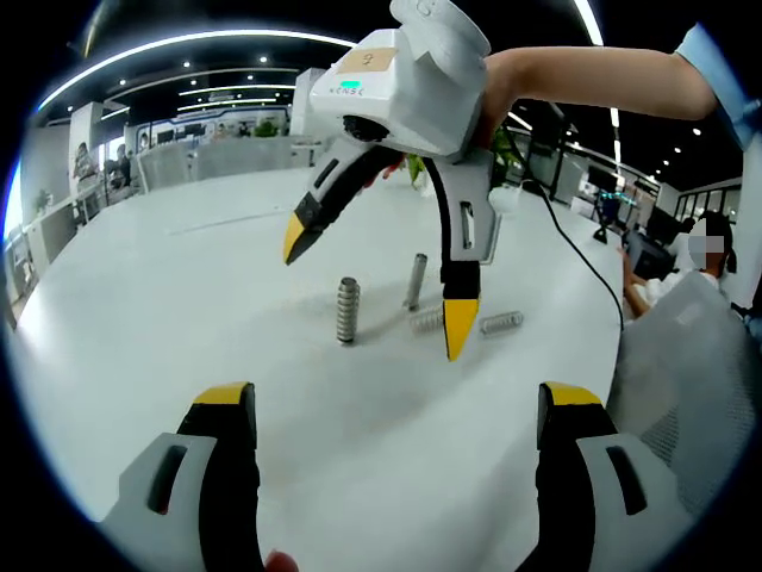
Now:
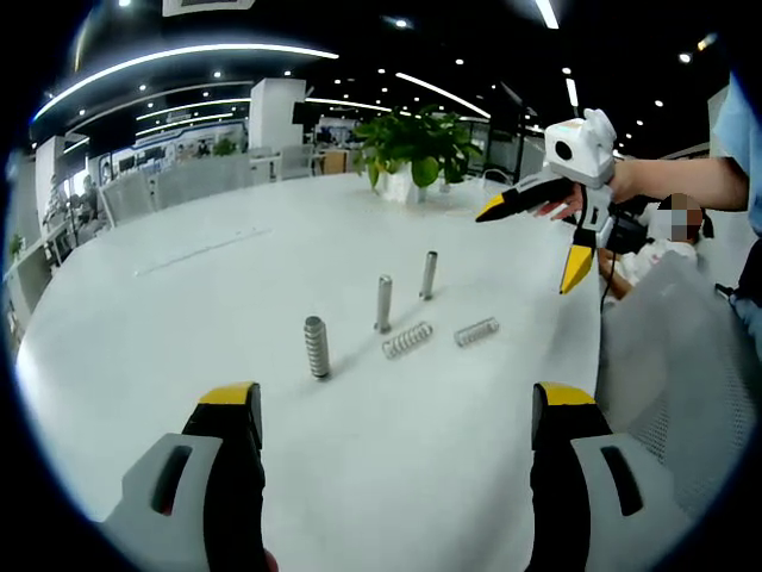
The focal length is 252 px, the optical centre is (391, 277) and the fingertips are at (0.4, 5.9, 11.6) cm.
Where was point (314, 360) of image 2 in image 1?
[343, 322]
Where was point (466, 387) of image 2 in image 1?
[485, 372]
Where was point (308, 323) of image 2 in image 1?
[344, 283]
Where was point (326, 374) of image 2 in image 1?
[352, 340]
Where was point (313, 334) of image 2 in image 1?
[347, 294]
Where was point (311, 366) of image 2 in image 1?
[338, 328]
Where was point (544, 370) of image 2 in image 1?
[561, 367]
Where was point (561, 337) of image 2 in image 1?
[580, 340]
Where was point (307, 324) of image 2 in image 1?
[343, 284]
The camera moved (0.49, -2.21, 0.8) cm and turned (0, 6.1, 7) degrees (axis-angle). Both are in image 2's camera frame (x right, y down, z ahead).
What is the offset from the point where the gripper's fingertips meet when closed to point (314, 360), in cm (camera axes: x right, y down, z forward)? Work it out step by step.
Same point in image 1: (343, 322)
Lens distortion: too large to triangulate
Depth ~ 17.5 cm
Right of the camera ~ -5.7 cm
Down from the camera ~ 6.2 cm
Offset = (right, down, depth) - fingertips = (-5.7, 6.2, 17.5) - (0.4, 5.9, 11.6) = (-6.1, 0.3, 5.9) cm
If I closed now, would that point be between the fingertips? no
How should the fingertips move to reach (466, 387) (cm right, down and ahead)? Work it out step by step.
Same point in image 1: (485, 372)
Lens distortion: too large to triangulate
Depth ~ 18.9 cm
Right of the camera ~ 6.2 cm
Down from the camera ~ 9.1 cm
Offset = (right, down, depth) - fingertips = (6.2, 9.1, 18.9) - (0.4, 5.9, 11.6) = (5.8, 3.2, 7.3) cm
If I closed now, would that point be between the fingertips? no
